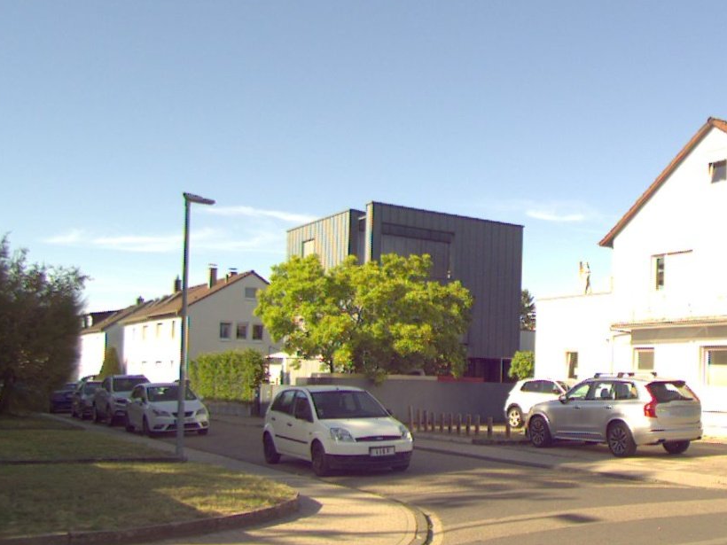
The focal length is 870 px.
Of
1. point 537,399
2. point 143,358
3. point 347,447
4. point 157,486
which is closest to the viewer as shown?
point 157,486

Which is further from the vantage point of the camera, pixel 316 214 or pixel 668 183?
pixel 316 214

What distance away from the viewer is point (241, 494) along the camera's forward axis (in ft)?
31.0

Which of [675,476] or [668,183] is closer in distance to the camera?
[675,476]

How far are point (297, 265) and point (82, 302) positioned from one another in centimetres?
826

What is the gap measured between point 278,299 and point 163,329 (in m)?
38.6

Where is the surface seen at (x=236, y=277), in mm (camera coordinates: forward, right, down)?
(67668, -9312, 478)

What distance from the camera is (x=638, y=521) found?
29.9ft

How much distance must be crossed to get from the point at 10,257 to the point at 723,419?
20.5 m

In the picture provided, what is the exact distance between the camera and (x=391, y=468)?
14773 mm

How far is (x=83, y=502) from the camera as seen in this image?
340 inches

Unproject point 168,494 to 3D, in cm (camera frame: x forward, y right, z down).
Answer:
(920, -200, 222)

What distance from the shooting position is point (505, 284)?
145ft

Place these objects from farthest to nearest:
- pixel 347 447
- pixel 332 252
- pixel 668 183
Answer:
pixel 332 252 → pixel 668 183 → pixel 347 447

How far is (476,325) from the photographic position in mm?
43032

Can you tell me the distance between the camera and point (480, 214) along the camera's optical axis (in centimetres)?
4364

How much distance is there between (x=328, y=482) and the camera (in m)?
12.5

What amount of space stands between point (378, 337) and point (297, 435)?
684 inches

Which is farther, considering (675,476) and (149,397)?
(149,397)

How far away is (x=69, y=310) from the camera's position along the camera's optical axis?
2616 cm

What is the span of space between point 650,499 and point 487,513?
2558 mm

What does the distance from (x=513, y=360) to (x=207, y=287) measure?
31727mm

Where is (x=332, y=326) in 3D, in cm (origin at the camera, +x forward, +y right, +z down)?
(3047, -98, 181)
